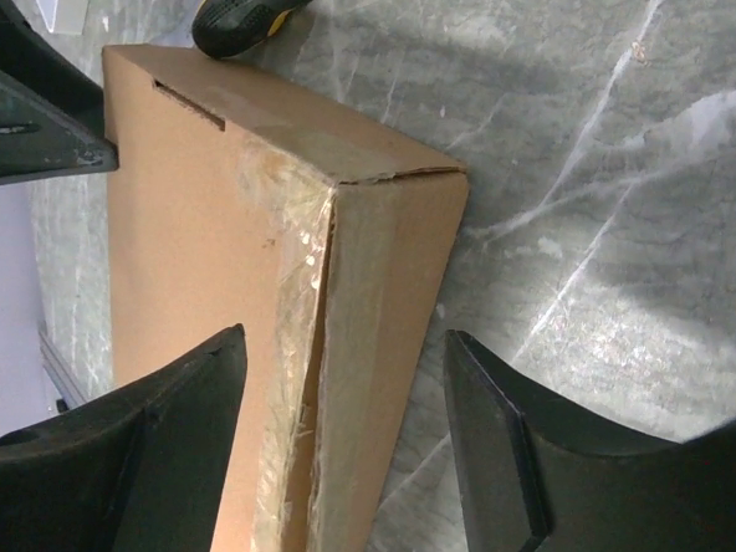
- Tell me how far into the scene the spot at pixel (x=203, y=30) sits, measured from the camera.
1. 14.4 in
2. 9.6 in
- 2
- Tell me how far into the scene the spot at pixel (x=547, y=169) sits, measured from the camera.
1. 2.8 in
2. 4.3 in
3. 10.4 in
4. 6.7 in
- 4
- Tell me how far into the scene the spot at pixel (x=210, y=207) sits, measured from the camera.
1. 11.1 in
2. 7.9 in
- 2
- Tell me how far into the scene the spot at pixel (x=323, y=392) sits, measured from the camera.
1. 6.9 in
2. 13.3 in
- 1
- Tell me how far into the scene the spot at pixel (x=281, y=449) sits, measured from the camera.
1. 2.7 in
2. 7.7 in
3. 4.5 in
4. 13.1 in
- 2
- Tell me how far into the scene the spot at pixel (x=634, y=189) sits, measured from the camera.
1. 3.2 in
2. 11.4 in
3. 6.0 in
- 3
